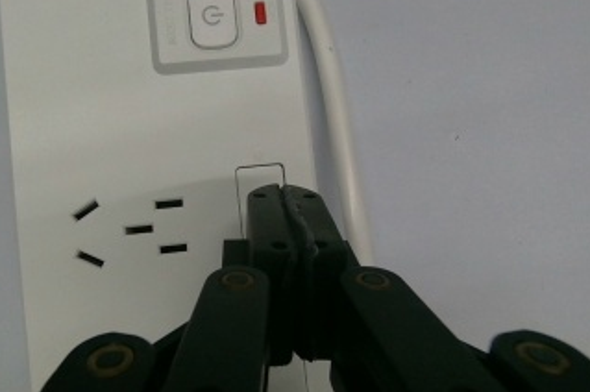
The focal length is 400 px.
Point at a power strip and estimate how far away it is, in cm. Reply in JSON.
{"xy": [159, 115], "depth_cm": 11.3}
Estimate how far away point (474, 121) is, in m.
0.14
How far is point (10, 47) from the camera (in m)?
0.11
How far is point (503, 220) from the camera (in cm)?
14.2
